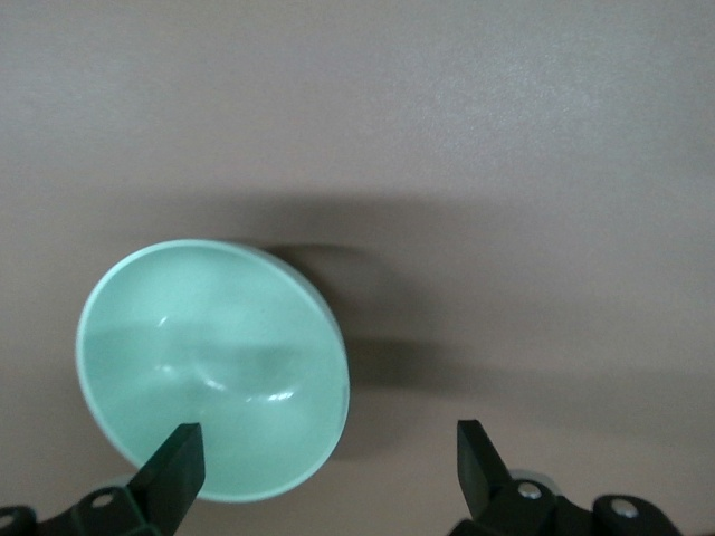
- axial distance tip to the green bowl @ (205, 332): 3.6 in.
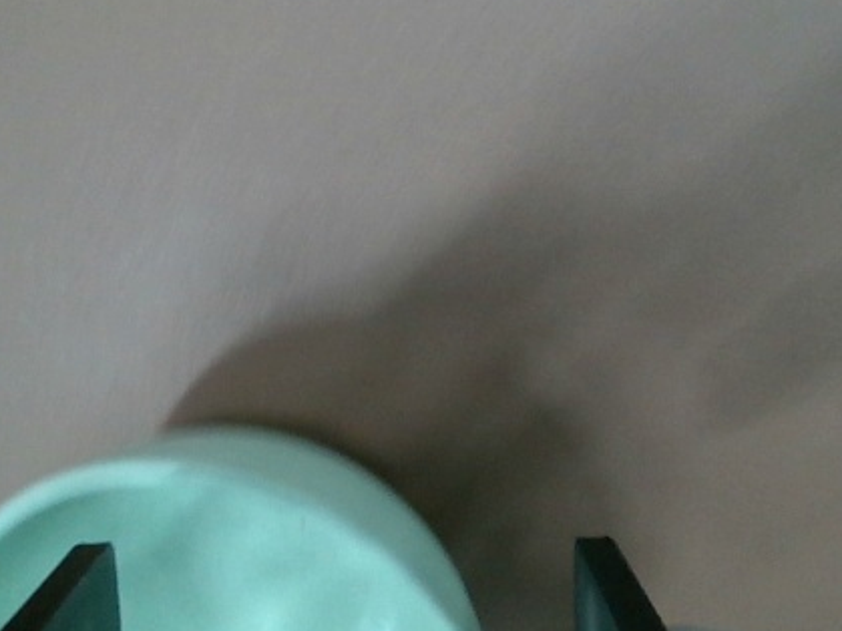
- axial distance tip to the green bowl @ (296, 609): 1.9 in.
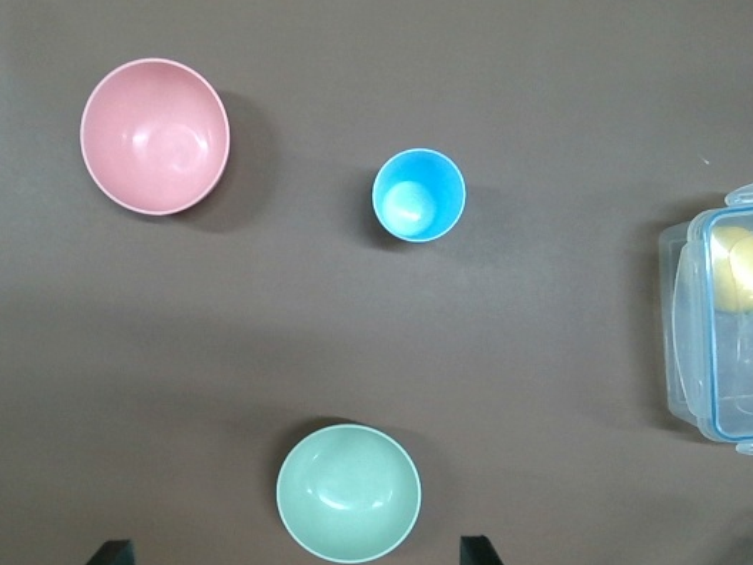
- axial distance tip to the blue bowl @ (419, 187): 15.2 in.
